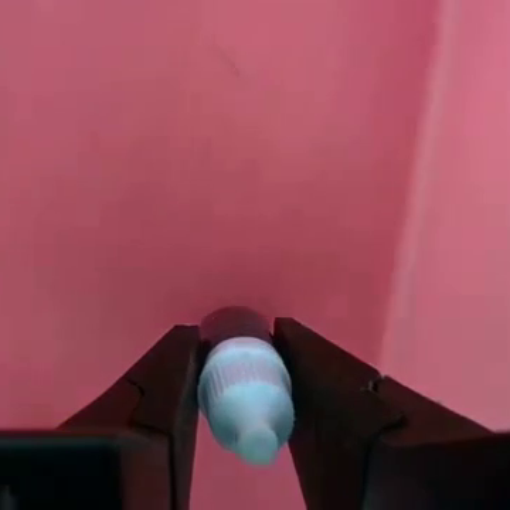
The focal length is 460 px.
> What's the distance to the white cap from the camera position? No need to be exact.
3 inches.
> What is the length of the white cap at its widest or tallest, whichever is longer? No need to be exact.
1 inch.
